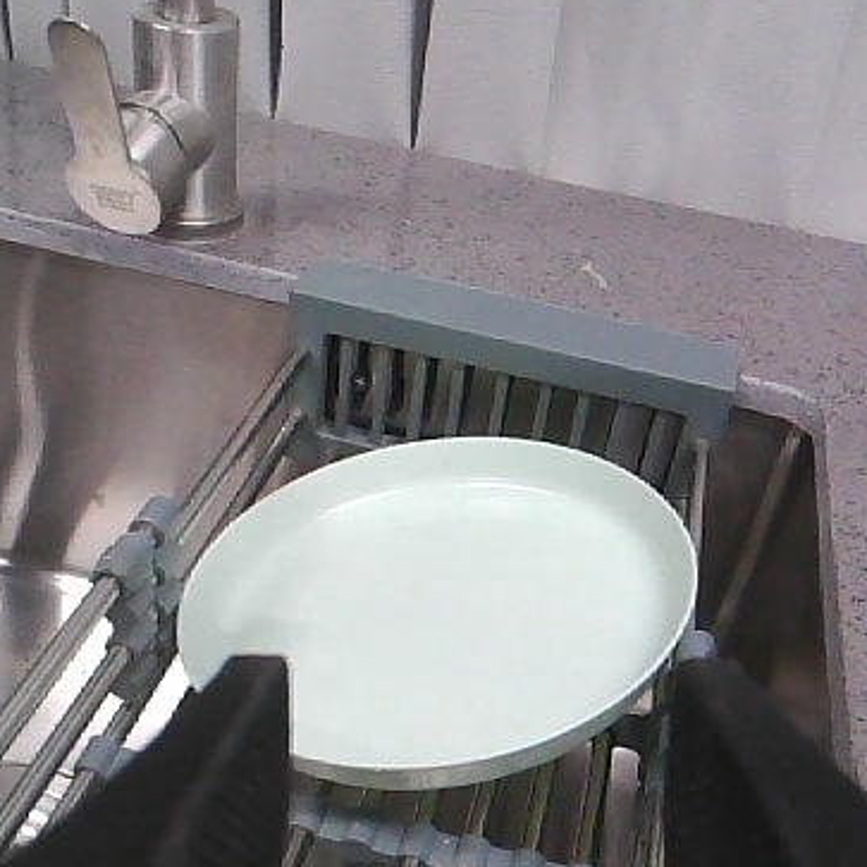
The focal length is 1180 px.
From the tips of the fingers, how far forward along the approach axis is the rack?
A) 18 cm
B) 38 cm
C) 26 cm
B)
In this wrist-cam shot, is the plate on the left or the right side of the fingers?
A) right
B) left
B)
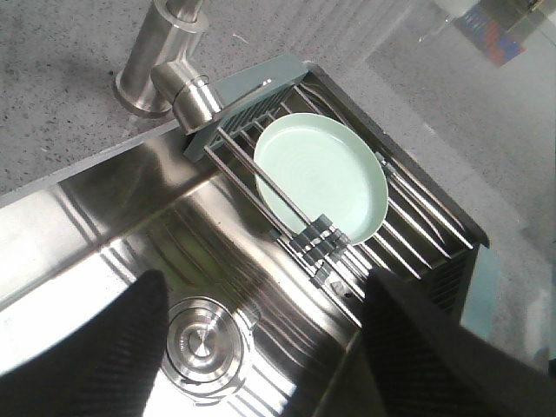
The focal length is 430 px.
From the tips of the fingers, how far forward along the approach axis is the plate?
A) 41 cm
B) 59 cm
C) 28 cm
D) 86 cm
A)
In this wrist-cam shot, is the plate on the left or the right side of the fingers?
A) right
B) left
A)
